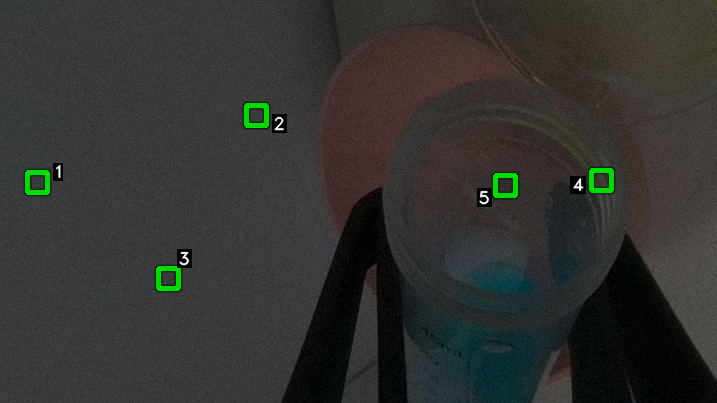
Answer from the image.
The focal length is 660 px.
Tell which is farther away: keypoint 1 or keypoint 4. keypoint 1
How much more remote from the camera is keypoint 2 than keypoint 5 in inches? 9.4 inches
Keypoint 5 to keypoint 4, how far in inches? 0.8 inches
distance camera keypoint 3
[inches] 13.3 inches
